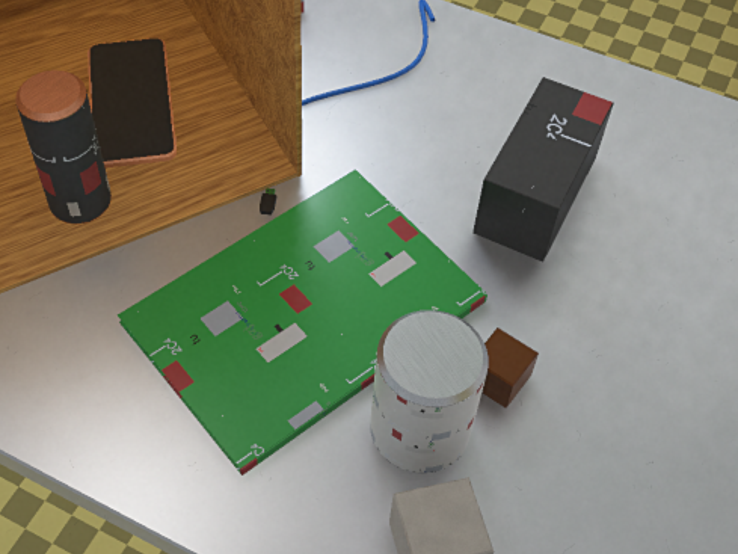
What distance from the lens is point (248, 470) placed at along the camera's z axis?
772 millimetres

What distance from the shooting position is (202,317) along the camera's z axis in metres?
0.834

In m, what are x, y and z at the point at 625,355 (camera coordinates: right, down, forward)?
(0.200, 0.061, 0.845)

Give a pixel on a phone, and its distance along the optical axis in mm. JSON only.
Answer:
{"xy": [132, 101], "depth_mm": 958}

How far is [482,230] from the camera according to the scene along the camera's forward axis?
896mm

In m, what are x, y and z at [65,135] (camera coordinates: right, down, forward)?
(-0.230, -0.107, 0.795)

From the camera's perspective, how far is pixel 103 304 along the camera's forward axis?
84.9cm

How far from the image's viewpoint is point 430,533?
69.9cm

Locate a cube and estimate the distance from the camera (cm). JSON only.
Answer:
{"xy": [507, 367], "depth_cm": 79.1}

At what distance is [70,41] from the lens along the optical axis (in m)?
1.011

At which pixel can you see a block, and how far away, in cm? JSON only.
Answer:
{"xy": [439, 536], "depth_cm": 69.9}

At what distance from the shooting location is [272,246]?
875mm

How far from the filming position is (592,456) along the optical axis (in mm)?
794
